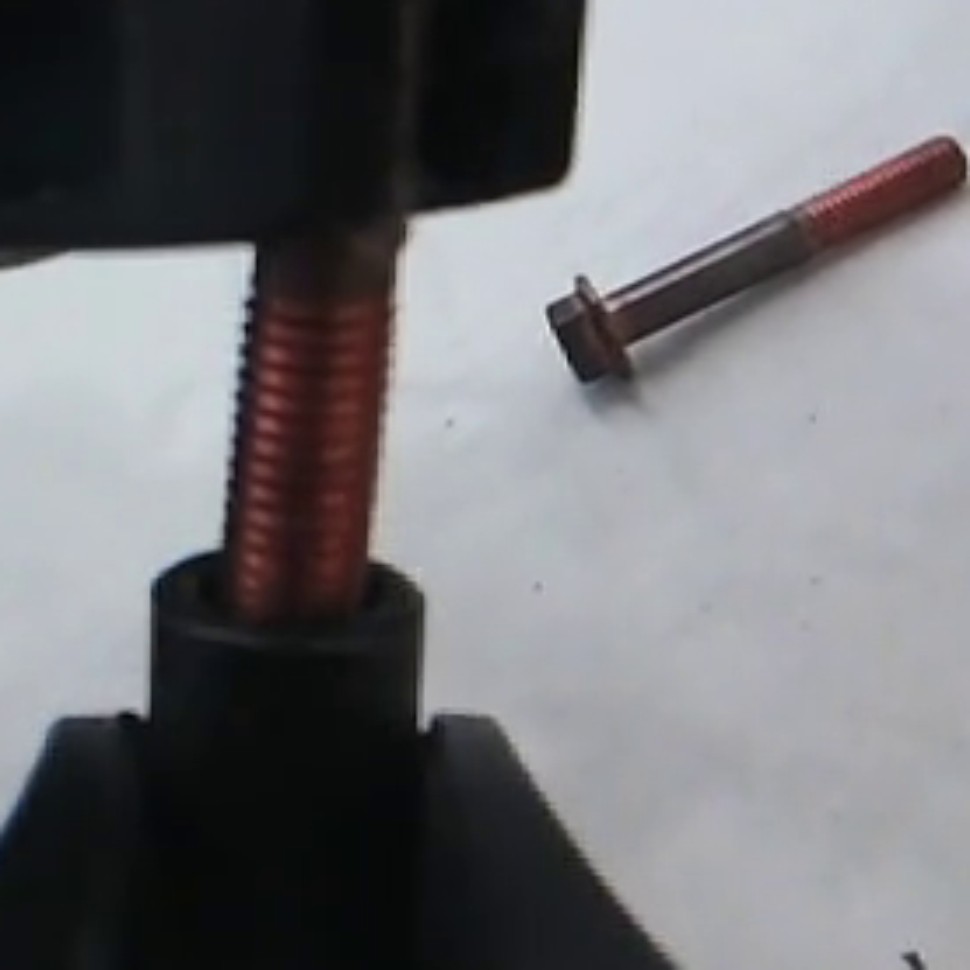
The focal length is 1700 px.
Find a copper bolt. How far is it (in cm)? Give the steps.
Position in the image: (593, 330)
Endpoints: (564, 348), (939, 137)
Apparent size = sqrt((939 - 564)**2 + (348 - 137)**2) = 430 px
Physical size ~ 7.6 cm
Distance from the camera = focal length * physical size / apparent size = 1700 * 7.6 / 430 = 30.0 cm
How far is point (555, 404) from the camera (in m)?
0.315
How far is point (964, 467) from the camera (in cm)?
26.1
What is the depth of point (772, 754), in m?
0.244
